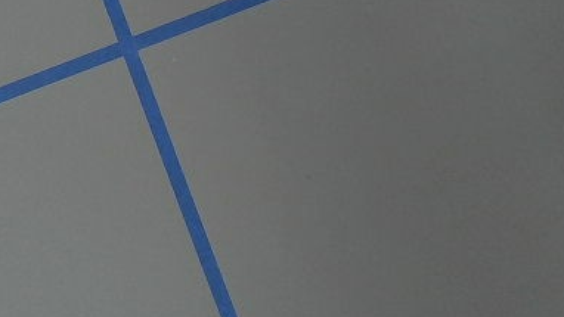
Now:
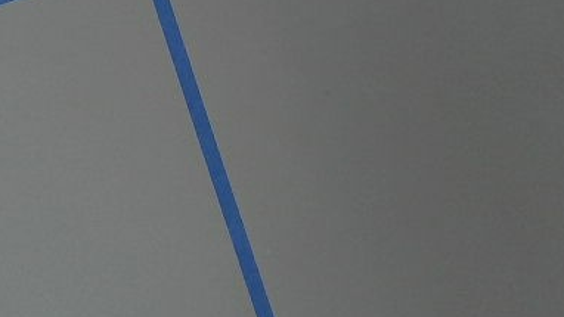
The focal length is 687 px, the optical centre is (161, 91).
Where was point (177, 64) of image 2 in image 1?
[164, 154]
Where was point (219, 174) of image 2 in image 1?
[208, 258]
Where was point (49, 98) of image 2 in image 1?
[44, 191]
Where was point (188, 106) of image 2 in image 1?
[176, 194]
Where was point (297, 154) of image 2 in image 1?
[281, 236]
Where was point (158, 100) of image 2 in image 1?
[147, 190]
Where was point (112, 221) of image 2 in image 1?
[109, 307]
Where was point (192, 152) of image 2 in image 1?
[182, 238]
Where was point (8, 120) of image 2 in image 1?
[6, 213]
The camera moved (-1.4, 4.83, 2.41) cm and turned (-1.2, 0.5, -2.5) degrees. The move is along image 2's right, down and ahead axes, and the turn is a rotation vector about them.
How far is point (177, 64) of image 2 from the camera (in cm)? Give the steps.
In image 1: (164, 154)
Lens distortion: small
Corrected for the turn = (164, 154) rotated by (1.2, -0.5, 2.5) degrees = (156, 139)
Disparity in y = 139 - 64 = 75 px
Pixels from centre = 139 - 91 = 48 px
Depth = (focal length × move down - pixels from centre × move ahead) / disparity = (687 × 4.83 - 48 × 2.41) / 75 = (3318.21 - 115.68) / 75 = 3202.53 / 75 = 42.7 cm
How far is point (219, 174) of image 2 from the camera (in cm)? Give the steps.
In image 1: (208, 258)
Lens distortion: small
Corrected for the turn = (208, 258) rotated by (1.2, -0.5, 2.5) degrees = (195, 245)
Disparity in y = 245 - 174 = 71 px
Pixels from centre = 245 - 91 = 154 px
Depth = (focal length × move down - pixels from centre × move ahead) / disparity = (687 × 4.83 - 154 × 2.41) / 71 = (3318.21 - 371.14) / 71 = 2947.07 / 71 = 41.5 cm
